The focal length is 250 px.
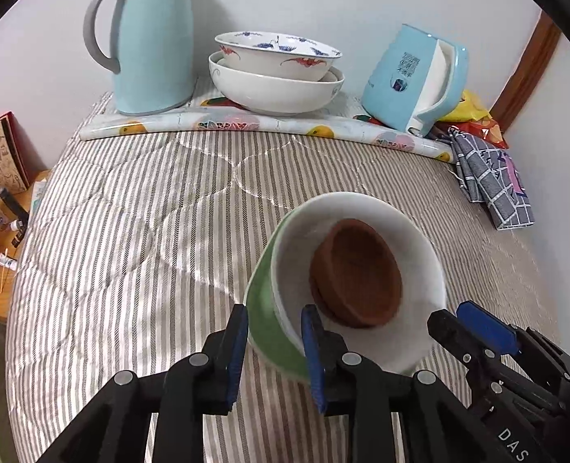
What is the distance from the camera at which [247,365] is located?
0.164m

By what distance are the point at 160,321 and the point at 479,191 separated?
0.499 meters

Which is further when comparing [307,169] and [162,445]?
[307,169]

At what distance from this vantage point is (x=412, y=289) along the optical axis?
0.163m

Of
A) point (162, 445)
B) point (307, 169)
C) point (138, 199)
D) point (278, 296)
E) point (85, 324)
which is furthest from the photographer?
point (307, 169)

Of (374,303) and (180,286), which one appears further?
(180,286)

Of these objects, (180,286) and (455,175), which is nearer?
(180,286)

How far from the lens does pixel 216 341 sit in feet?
0.289

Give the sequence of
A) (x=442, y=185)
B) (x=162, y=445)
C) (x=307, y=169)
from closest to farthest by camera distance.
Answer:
(x=162, y=445) < (x=307, y=169) < (x=442, y=185)

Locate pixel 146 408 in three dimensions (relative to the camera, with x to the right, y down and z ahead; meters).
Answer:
(-0.045, 0.058, 0.058)

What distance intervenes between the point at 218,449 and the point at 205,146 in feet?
0.990

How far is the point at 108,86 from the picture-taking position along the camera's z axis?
1.068 feet

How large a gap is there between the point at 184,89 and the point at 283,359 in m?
0.362

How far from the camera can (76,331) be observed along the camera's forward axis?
140mm

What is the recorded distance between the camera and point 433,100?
0.307m

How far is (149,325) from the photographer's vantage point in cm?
16.2

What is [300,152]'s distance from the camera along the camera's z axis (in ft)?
0.992

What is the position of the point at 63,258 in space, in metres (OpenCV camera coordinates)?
(-0.210, 0.021, 0.168)

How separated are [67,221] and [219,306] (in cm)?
18.9

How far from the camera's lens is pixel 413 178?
13.19 inches

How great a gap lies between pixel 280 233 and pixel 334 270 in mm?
37

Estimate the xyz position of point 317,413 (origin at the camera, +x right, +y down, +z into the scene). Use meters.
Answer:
(0.027, 0.137, 0.152)

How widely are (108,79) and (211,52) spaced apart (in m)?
0.203
